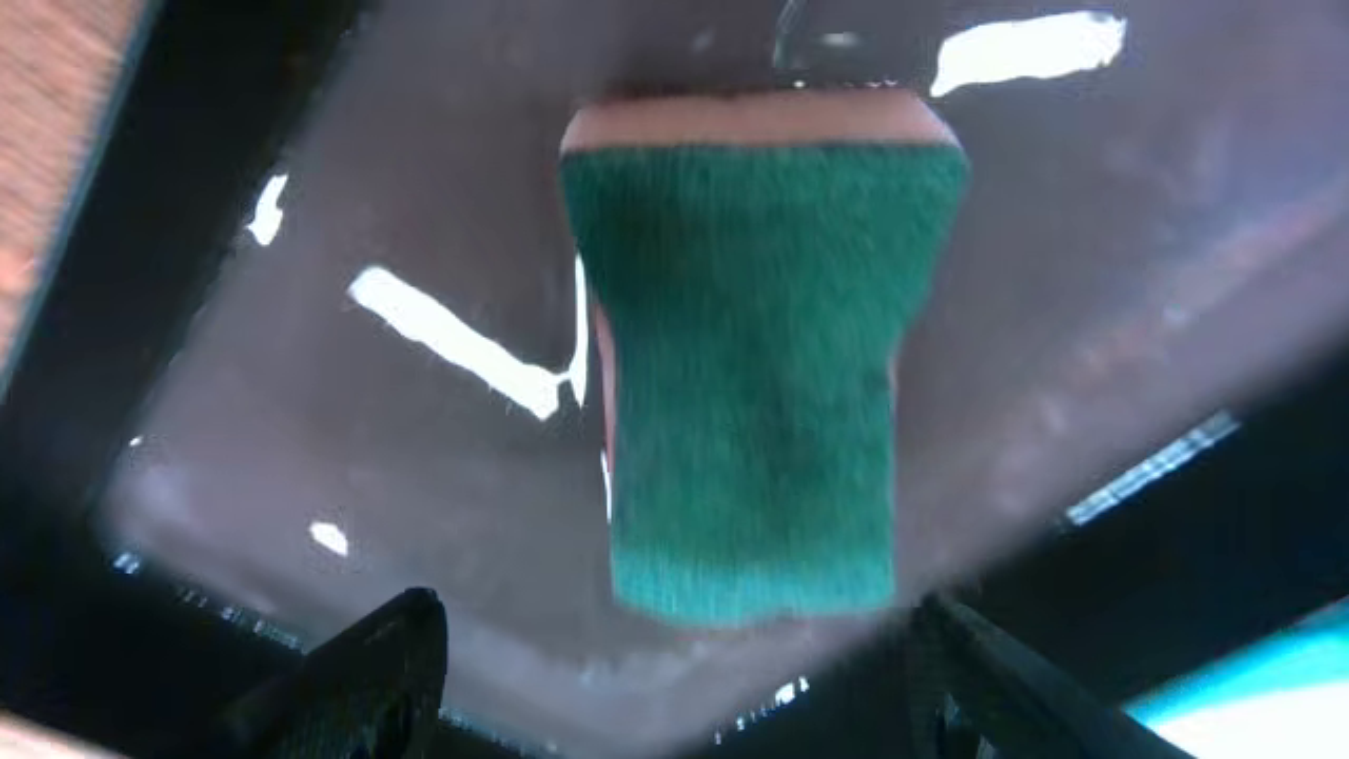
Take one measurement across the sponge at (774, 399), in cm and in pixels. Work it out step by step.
True span ≈ 9.1 cm
Opposite edges: (759, 95), (785, 617)
Apparent span = √((785 - 759)² + (617 - 95)²) = 523 px
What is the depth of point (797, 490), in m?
0.118
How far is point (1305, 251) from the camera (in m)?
0.119
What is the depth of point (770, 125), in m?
0.096
